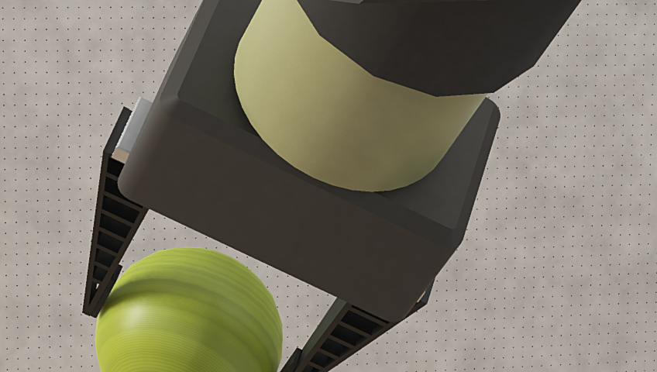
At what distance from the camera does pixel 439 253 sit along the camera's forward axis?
0.59m

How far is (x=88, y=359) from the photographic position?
275.4cm

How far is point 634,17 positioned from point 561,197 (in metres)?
0.25

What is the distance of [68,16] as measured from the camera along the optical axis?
8.827 feet

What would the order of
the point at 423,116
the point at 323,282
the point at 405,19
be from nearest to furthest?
the point at 405,19, the point at 423,116, the point at 323,282

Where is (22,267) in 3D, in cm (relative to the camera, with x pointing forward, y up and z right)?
(271.9, -10.1, -38.0)

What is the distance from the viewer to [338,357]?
0.68 metres

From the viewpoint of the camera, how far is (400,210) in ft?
1.92

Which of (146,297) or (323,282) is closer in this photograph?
(323,282)

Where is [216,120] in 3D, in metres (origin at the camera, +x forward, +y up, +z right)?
(0.578, 0.017, -0.030)

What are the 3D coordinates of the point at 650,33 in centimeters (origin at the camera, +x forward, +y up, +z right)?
(287.1, 19.9, 42.2)

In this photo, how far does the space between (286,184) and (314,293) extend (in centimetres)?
223.1

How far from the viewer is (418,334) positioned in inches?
112.29

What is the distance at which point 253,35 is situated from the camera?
57.3 cm

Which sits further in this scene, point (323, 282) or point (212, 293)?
point (212, 293)

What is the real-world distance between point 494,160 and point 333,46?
2.31 metres

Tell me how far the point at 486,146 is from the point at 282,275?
2.19m

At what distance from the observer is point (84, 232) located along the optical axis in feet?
8.96

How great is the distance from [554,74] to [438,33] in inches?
92.42

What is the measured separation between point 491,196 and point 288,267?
2250mm

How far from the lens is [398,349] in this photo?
2849mm

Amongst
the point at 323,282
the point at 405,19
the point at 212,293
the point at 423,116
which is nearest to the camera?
the point at 405,19
